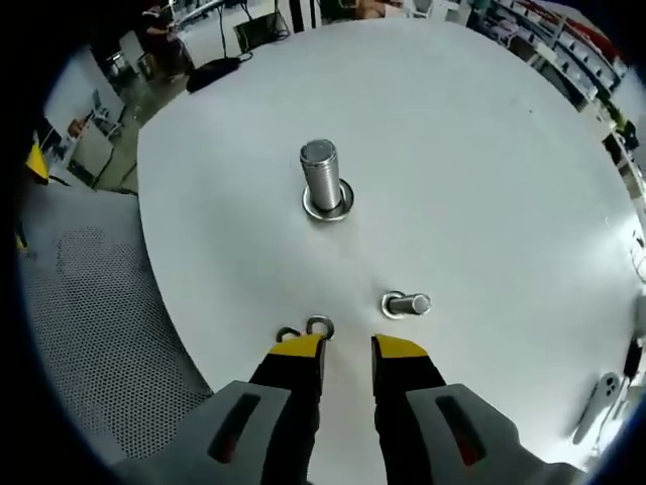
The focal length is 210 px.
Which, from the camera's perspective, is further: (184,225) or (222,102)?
(222,102)

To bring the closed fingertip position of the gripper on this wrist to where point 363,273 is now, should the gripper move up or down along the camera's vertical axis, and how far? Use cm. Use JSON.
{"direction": "up", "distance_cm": 3.4}

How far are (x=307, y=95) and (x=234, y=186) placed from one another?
0.14 m

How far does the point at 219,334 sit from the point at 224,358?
1.9 cm

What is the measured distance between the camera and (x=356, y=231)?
157 mm

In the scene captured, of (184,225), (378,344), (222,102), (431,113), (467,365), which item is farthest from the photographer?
(222,102)

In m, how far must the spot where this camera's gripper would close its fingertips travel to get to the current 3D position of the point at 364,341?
0.01

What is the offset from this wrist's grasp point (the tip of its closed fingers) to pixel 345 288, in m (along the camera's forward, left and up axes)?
(0.018, 0.006, 0.024)

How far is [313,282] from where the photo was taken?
0.485ft

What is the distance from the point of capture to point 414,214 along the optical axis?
16.0 cm

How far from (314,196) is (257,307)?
8.9cm

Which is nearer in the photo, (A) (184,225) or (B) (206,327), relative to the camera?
(B) (206,327)

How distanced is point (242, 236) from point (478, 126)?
0.938 feet

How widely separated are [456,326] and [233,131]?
0.29 meters

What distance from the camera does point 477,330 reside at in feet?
0.43

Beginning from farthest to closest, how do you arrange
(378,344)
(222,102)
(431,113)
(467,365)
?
(222,102)
(431,113)
(467,365)
(378,344)

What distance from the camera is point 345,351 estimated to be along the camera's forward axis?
133mm

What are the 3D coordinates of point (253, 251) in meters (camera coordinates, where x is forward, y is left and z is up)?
(0.156, 0.065, -0.006)

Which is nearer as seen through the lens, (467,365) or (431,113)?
(467,365)

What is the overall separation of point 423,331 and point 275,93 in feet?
1.00

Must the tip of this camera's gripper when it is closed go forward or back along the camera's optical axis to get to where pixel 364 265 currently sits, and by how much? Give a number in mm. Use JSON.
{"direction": "forward", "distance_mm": 22}

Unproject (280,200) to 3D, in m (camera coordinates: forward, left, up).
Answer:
(0.168, 0.048, 0.035)

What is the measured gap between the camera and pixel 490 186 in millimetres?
166

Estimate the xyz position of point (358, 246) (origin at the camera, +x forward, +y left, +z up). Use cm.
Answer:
(15.4, -1.5, -0.2)

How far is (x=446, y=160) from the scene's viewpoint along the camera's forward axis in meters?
0.17

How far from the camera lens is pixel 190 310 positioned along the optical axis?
14.4cm

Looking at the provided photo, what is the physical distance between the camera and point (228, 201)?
0.17 metres
